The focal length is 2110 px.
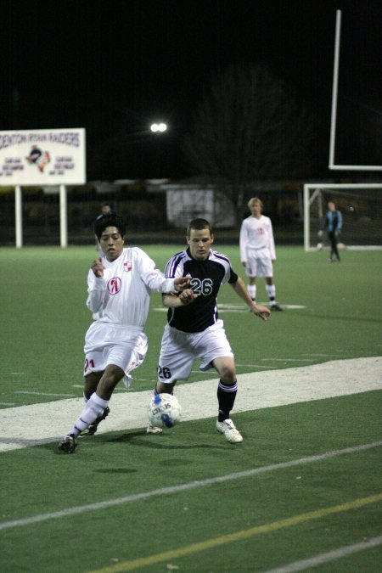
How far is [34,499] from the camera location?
12617 millimetres

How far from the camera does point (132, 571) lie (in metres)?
9.97

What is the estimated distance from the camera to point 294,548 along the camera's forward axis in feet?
35.1

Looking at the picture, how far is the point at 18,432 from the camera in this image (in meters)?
16.6

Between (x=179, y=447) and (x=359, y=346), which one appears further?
(x=359, y=346)

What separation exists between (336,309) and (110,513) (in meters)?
26.7

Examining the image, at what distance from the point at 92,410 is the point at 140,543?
14.5ft

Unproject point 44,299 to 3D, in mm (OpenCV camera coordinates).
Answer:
(-3031, 264, 43594)

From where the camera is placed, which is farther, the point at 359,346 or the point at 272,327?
the point at 272,327

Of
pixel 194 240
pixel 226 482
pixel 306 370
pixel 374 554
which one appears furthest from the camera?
pixel 306 370

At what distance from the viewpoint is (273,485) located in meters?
13.2

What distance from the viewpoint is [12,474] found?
13.9 m

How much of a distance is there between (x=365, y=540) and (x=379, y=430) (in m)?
5.78

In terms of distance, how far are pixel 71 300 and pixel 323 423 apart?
1008 inches

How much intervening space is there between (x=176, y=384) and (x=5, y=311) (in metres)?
17.1

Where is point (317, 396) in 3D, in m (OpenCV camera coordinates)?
(1.19, 1.04, 19.81)

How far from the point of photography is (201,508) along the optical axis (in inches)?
480

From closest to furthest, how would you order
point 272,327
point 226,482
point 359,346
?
point 226,482, point 359,346, point 272,327

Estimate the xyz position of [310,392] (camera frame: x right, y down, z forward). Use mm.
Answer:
(1148, 1022, 20281)

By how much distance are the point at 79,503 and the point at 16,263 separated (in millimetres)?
60359

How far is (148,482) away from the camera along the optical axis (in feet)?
44.3

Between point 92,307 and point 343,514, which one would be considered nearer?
point 343,514

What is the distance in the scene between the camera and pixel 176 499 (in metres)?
12.6
